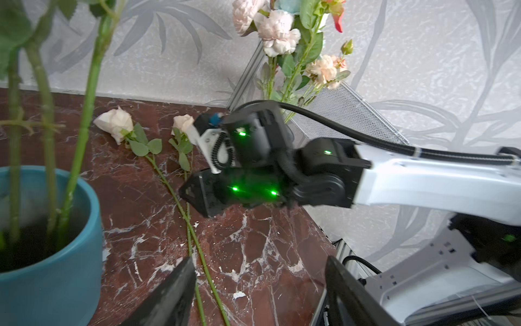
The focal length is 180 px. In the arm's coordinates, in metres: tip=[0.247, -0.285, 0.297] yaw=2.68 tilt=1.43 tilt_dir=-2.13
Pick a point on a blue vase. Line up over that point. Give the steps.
Blue vase: at (49, 292)
Going straight down, the gripper lands: below the image
Error right in the image ≈ -0.091 m
Error up in the image ≈ 0.004 m
Image right, in the arm's axes = (cos(yaw), sin(yaw)) = (cos(2.68), sin(2.68)) = (-0.895, 0.445)
Image up, in the arm's axes = (-sin(yaw), cos(yaw)) = (-0.445, -0.895)
Move = error right × image right + error up × image up = -0.091 × (-0.895, 0.445) + 0.004 × (-0.445, -0.895) = (0.080, -0.044) m
Target = tip + move = (0.247, -0.285) + (0.080, -0.044) = (0.327, -0.329) m
Length of the move = √(0.080² + (-0.044)²) = 0.091 m
Lined up before the move (within 0.02 m)? 0.091 ≥ 0.02, so no
